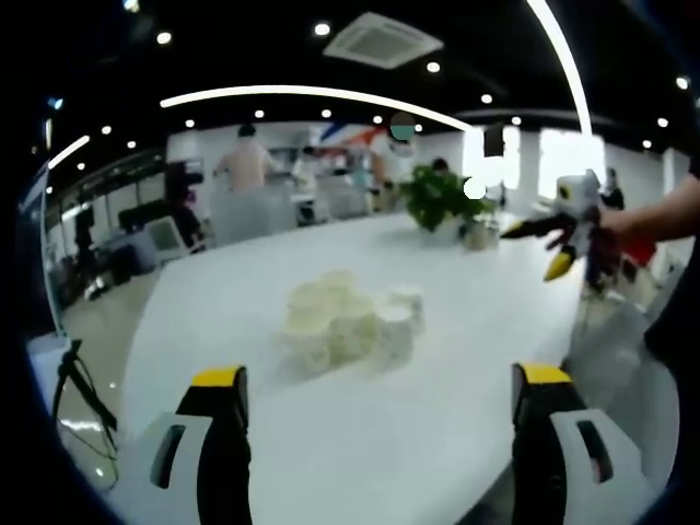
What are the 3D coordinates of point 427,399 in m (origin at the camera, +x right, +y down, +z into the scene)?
(0.070, 0.171, 0.265)

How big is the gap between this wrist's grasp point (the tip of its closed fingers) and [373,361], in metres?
0.231

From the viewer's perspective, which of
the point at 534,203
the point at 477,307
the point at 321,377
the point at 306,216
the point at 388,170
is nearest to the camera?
the point at 321,377

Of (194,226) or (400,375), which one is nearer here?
(400,375)

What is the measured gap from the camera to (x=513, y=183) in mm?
4507

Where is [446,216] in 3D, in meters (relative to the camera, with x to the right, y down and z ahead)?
(0.272, -0.196, 0.820)

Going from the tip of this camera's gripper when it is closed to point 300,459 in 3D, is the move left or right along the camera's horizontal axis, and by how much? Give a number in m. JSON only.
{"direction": "left", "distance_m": 0.078}

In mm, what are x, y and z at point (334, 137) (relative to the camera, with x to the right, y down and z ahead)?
(-962, -3238, 5021)

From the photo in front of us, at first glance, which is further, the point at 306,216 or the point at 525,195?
the point at 525,195

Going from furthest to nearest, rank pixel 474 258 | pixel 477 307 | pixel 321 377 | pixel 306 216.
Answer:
pixel 306 216, pixel 474 258, pixel 477 307, pixel 321 377

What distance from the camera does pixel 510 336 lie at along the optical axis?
14.42 inches

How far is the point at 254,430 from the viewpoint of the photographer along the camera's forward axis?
0.685 feet

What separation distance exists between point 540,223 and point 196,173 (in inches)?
130.08

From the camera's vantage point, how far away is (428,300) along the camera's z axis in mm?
501

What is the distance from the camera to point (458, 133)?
513.2 cm

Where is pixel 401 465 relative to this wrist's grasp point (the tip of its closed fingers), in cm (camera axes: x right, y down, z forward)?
(3.3, 15.8, 5.7)

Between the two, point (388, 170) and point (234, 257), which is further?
point (388, 170)

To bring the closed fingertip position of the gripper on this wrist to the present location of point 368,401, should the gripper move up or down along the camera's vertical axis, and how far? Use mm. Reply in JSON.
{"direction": "down", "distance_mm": 121}

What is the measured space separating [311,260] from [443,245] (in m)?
0.497

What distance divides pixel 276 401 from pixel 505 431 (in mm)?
299

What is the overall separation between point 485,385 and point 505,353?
0.086m

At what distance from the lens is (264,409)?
24.2cm

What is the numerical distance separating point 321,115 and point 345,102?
0.713 m

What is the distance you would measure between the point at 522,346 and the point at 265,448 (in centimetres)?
42.3

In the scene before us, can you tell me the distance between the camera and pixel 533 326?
382 mm

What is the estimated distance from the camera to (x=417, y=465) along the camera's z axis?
179 mm

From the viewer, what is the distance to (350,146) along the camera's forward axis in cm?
527.4
